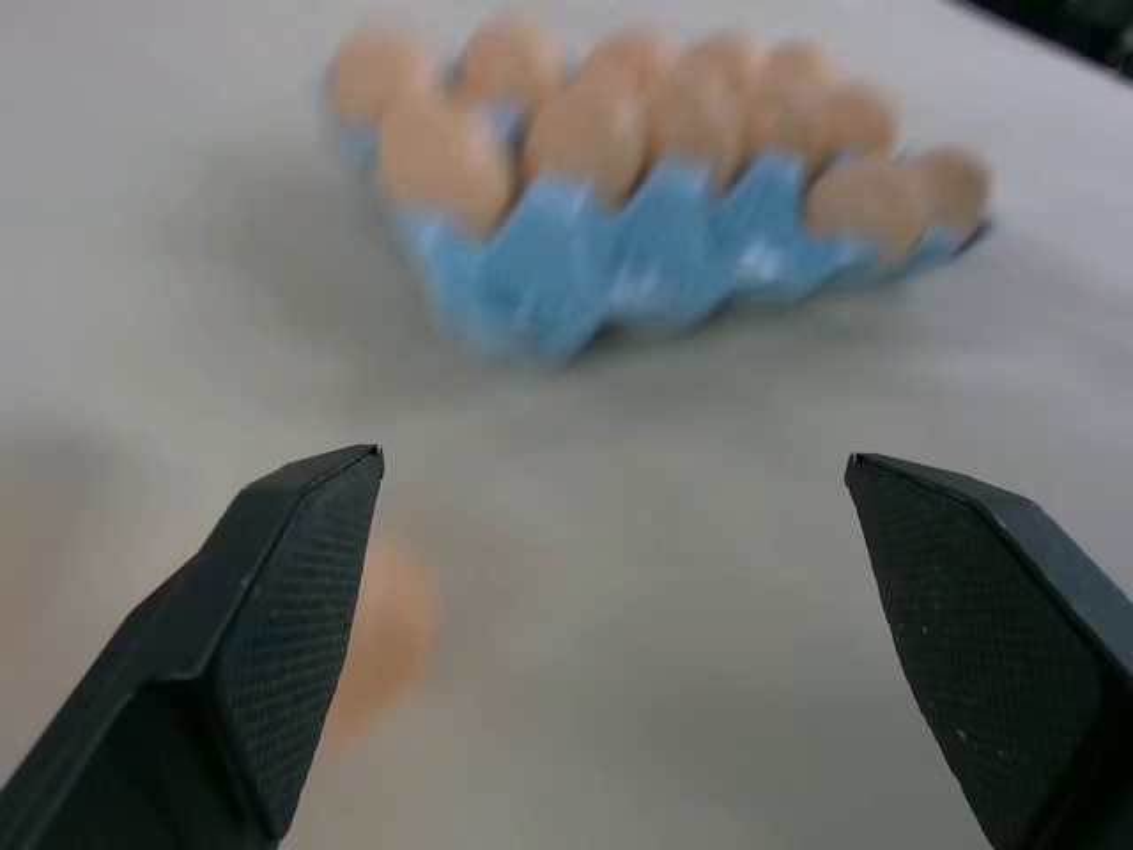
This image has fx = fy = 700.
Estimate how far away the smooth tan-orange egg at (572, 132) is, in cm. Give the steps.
Real span ≈ 3.7 cm
Endpoints: (532, 120), (646, 155)
Span in the image = √((646 − 532)² + (155 − 120)²) = 119 px
Distance from the camera = focal length × real span / span in the image = 700 × 3.7 / 119 = 21.8 cm
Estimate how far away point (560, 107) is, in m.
0.212
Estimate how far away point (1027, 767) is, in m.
0.065
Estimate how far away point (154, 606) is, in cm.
6.3
